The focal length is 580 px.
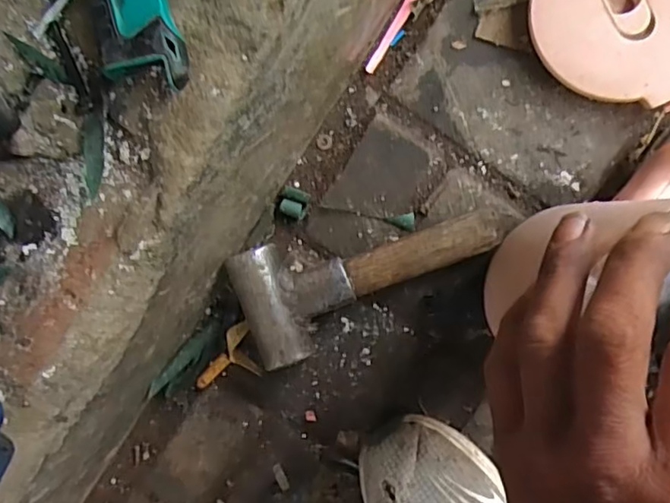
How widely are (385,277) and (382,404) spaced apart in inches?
4.21

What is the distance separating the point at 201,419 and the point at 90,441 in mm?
94

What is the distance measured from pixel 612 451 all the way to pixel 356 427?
0.956ft

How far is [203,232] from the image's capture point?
1.165 feet

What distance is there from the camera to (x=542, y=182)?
0.436m

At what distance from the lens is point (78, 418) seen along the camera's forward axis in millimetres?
353

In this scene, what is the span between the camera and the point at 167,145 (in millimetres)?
290

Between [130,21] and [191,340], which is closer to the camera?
[130,21]

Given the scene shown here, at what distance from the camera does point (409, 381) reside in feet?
1.487

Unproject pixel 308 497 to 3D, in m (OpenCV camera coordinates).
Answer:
(-0.021, 0.197, 0.464)

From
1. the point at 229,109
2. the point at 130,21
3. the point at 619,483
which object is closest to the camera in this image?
the point at 619,483

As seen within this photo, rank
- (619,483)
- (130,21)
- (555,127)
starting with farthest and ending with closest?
(555,127)
(130,21)
(619,483)

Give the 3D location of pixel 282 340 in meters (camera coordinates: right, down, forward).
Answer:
(-0.038, 0.065, 0.424)

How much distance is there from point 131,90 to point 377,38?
0.220 metres

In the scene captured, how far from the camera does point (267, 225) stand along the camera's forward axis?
45.6cm

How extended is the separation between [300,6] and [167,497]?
40.1cm

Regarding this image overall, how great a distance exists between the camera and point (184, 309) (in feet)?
1.377

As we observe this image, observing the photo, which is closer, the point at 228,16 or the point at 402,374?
the point at 228,16

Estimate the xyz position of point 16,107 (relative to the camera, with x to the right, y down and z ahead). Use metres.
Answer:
(-0.158, -0.071, 0.286)

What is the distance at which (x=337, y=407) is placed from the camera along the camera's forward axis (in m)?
0.462

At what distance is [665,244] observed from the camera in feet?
0.659

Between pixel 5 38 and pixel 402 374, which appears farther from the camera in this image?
pixel 402 374

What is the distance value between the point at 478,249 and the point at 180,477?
305 mm
